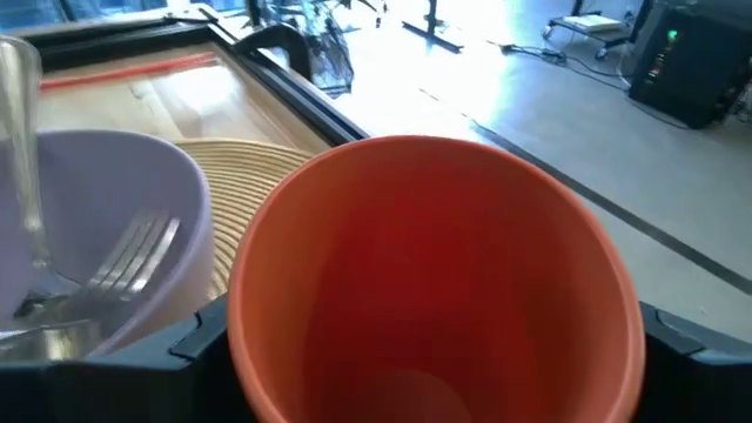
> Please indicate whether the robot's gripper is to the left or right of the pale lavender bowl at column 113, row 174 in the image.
Right
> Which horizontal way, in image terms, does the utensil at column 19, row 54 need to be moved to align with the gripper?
Right
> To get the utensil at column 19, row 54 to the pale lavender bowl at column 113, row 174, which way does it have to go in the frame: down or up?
Down
